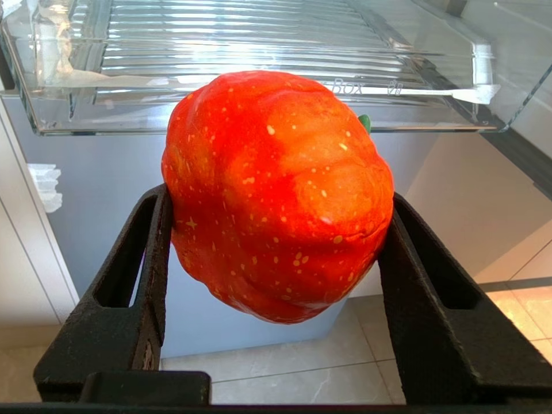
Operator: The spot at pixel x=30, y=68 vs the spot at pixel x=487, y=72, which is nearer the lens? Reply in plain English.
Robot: The spot at pixel x=30, y=68, I think.
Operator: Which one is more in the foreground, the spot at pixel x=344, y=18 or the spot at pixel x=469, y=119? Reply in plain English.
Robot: Looks like the spot at pixel x=469, y=119.
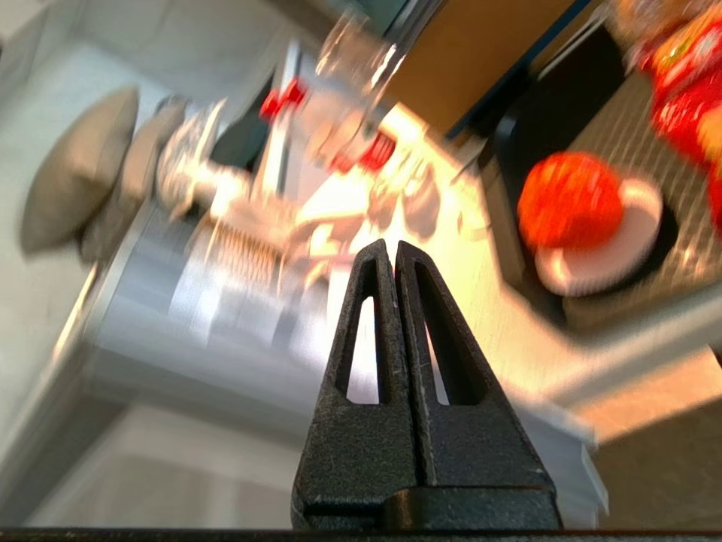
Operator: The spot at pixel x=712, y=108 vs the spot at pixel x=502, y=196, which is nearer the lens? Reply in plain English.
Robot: The spot at pixel x=712, y=108, I think.
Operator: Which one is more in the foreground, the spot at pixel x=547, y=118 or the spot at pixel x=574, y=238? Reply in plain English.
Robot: Looks like the spot at pixel x=574, y=238.
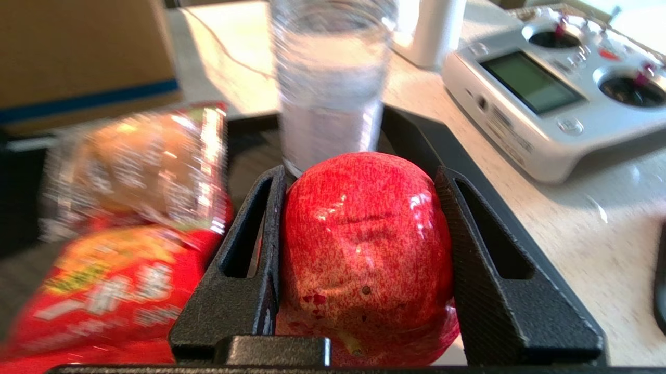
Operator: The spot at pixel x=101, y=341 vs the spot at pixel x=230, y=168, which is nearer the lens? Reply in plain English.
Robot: The spot at pixel x=101, y=341, I think.
